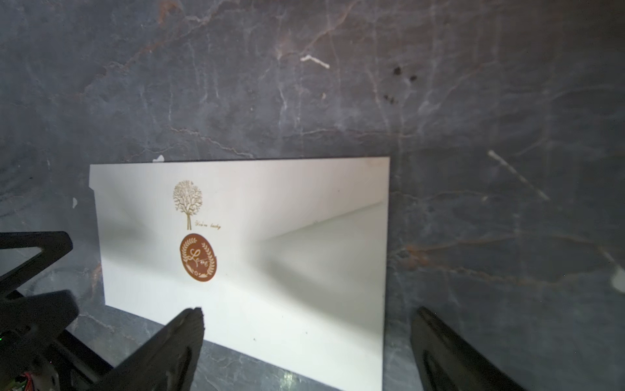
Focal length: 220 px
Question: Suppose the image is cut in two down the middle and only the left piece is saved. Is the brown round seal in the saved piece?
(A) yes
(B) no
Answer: (A)

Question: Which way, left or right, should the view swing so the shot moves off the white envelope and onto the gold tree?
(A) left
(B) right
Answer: (A)

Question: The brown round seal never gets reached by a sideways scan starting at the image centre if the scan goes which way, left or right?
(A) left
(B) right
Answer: (B)

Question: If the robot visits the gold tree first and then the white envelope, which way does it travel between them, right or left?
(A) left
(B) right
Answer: (B)

